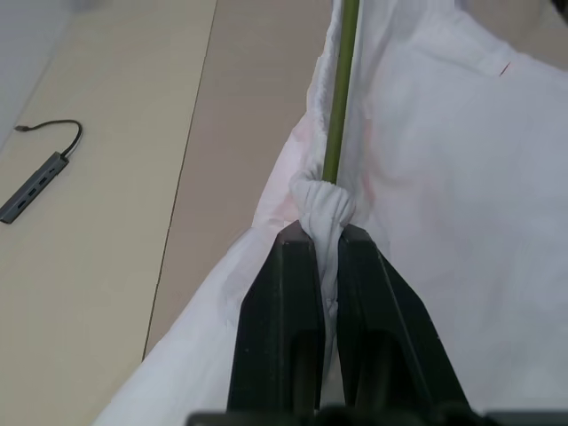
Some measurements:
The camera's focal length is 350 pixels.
Checking the spot at pixel x=469, y=262 against the waistband near x=321, y=202, the one with less depth is the waistband near x=321, y=202.
The camera's distance to the spot at pixel x=337, y=155 comes out to 9.9 centimeters.
Taking depth into account, the spot at pixel x=414, y=319 and the waistband near x=321, y=202 are 3.3 centimeters apart.
Of the spot at pixel x=431, y=131 and the spot at pixel x=192, y=118, the one nearer the lens is the spot at pixel x=431, y=131.
Between the spot at pixel x=266, y=279 and the spot at pixel x=122, y=319, the one lying at greater depth is the spot at pixel x=122, y=319.
